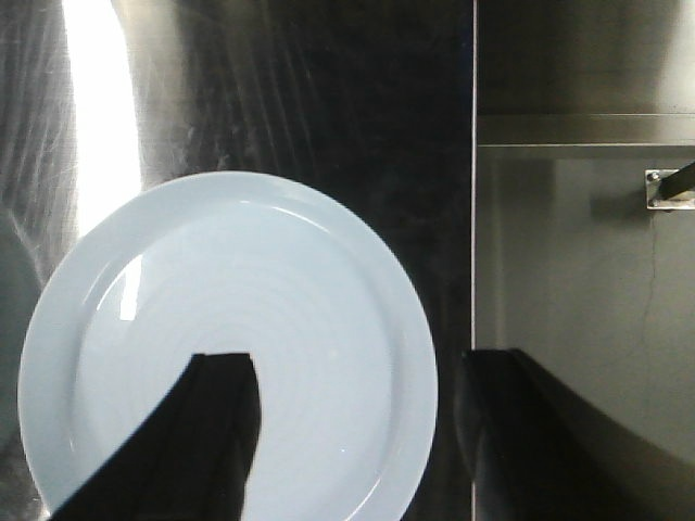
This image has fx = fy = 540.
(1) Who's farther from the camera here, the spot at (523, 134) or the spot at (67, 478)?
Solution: the spot at (523, 134)
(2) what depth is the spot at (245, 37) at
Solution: roughly 11 in
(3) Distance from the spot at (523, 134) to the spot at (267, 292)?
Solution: roughly 20 in
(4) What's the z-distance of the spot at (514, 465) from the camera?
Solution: roughly 3 in
